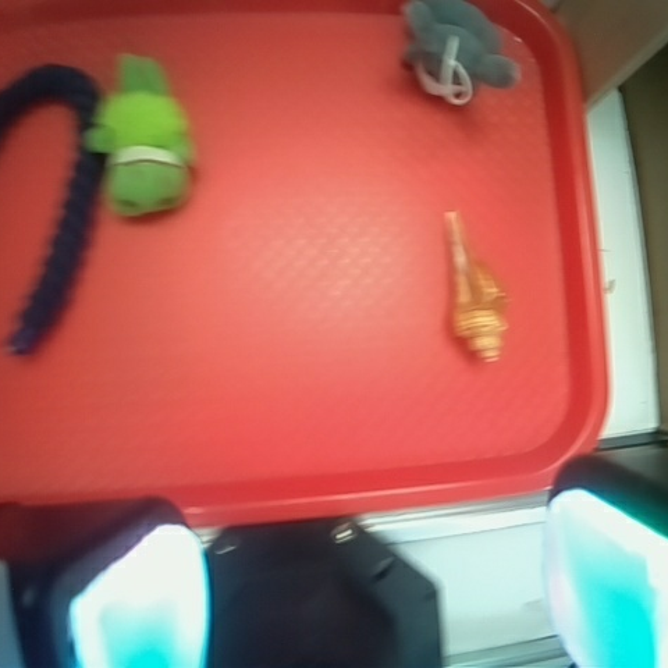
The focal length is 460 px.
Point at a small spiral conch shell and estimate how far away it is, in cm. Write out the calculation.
Location: (479, 298)
Opposite edges: (454, 287), (499, 284)
Size in the image = sqrt((499 - 454)**2 + (287 - 284)**2) = 45 px
Real size ~ 2.4 cm
Distance = focal length * real size / size in the image = 460 * 2.4 / 45 = 24.5 cm
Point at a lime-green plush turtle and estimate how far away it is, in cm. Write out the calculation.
Location: (142, 131)
Opposite edges: (119, 90), (167, 209)
Size in the image = sqrt((167 - 119)**2 + (209 - 90)**2) = 128 px
Real size ~ 6.9 cm
Distance = focal length * real size / size in the image = 460 * 6.9 / 128 = 24.8 cm
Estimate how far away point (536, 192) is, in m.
0.27
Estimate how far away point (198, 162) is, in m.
0.25
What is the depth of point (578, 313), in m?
0.27
